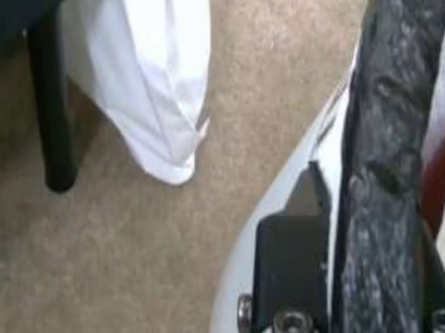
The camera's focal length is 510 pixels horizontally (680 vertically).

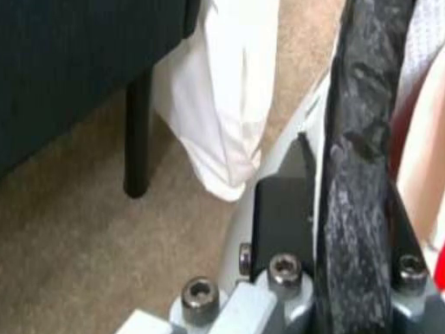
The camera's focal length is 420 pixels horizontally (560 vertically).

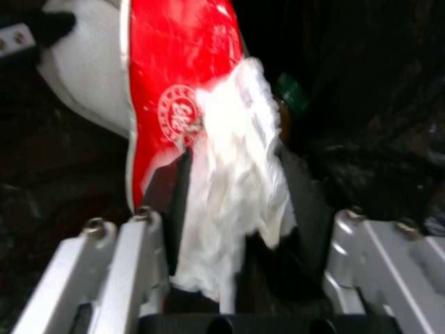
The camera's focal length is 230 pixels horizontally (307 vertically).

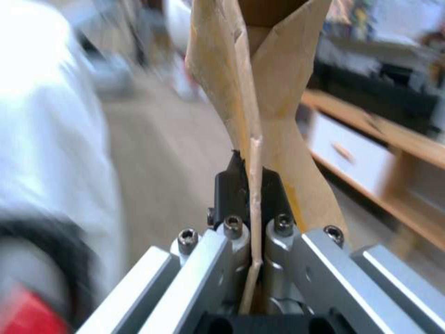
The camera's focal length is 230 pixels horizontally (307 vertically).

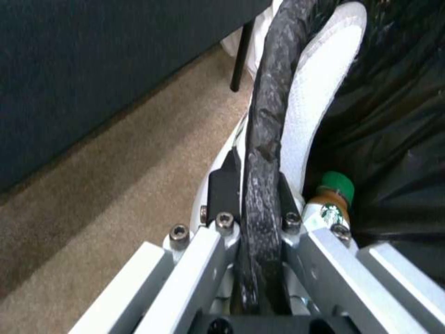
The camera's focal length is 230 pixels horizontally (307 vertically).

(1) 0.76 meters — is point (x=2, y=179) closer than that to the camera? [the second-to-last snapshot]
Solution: Yes
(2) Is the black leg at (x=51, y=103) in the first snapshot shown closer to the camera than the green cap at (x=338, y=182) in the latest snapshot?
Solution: No
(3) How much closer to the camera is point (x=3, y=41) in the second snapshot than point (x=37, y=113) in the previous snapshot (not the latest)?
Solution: 0.180 meters
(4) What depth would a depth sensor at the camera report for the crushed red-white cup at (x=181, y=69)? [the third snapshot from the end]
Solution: Approx. 0.182 meters
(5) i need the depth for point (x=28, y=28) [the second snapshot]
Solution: Approx. 0.220 meters
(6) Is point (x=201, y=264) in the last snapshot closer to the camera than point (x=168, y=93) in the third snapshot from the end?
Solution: Yes
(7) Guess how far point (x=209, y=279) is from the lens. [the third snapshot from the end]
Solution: Approx. 0.166 meters
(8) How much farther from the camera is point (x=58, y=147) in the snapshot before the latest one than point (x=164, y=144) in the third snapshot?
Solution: 0.222 meters
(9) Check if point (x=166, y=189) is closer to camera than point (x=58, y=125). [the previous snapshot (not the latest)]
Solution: No
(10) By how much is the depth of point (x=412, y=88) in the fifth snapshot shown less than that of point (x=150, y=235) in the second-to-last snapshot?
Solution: 0.704 meters
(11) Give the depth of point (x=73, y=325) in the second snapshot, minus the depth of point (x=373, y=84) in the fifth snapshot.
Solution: 0.212 meters
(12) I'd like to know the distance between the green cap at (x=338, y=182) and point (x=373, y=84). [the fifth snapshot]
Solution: Approx. 0.090 meters
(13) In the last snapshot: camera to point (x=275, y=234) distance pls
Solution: Approx. 0.090 meters
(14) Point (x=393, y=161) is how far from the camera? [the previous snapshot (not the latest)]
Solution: Approx. 1.043 meters
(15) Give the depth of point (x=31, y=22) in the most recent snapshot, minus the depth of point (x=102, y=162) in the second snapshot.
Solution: -0.320 meters
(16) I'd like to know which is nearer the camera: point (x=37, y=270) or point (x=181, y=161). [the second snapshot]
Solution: Point (x=37, y=270)
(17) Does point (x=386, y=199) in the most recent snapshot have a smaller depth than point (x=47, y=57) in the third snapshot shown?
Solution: No
